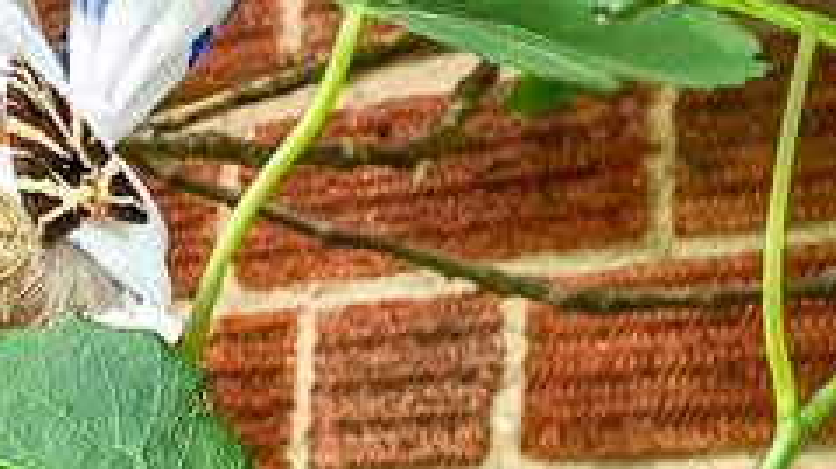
Estimate the leaf stem near column 778, row 229's real width, not how big it looks in the image. -> approximately 0.5 cm
Compute the real length of the leaf stem near column 778, row 229. -> approximately 9.3 cm
I need the actual distance from the leaf stem near column 778, row 229 to the red brick near column 473, row 187, not the on-screen one. -> approximately 38.7 cm
